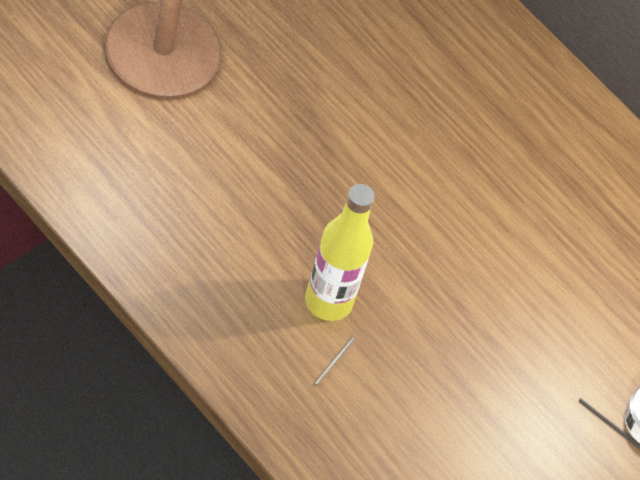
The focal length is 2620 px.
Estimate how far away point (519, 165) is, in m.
3.371
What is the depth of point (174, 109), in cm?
333.2
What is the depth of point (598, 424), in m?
3.176
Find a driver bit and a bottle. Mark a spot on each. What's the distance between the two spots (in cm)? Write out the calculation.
Driver bit: at (334, 361), depth ≈ 316.0 cm
Bottle: at (342, 258), depth ≈ 308.2 cm
Difference in the image plane ≈ 12.5 cm
Depth difference = 316.0 − 308.2 = 7.8 cm
Total distance = √(difference in the image plane² + depth difference²) = √(12.5² + 7.8²) = 14.7 cm
